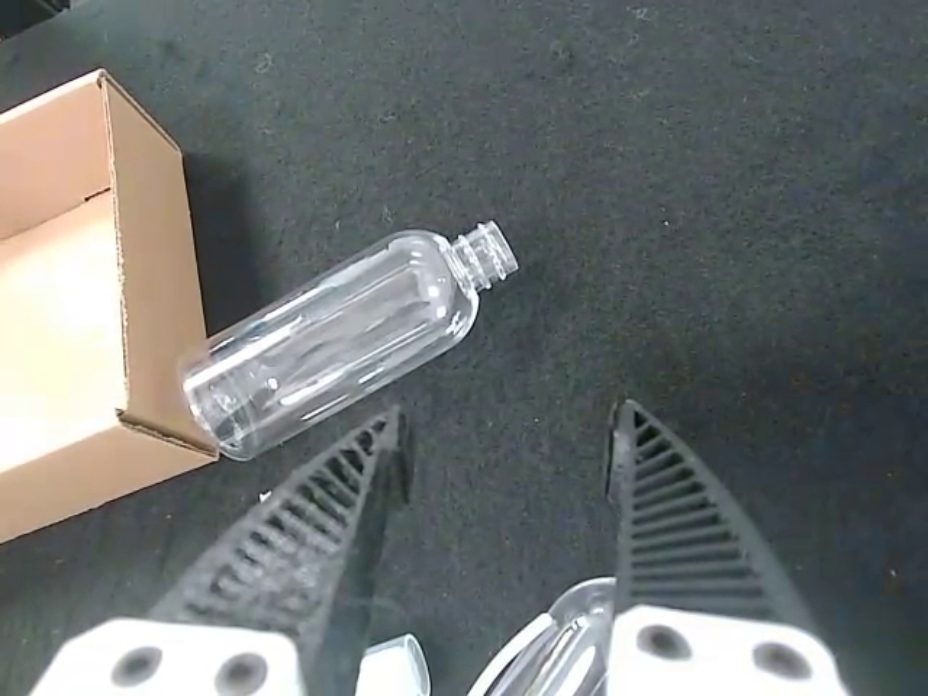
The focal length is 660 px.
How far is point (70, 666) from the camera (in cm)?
7.5
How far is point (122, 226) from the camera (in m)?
0.219
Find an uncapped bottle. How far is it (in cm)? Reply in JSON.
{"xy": [341, 341], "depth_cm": 20.3}
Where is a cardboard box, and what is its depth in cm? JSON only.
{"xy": [147, 247], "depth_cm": 23.2}
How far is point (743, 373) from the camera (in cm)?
20.3
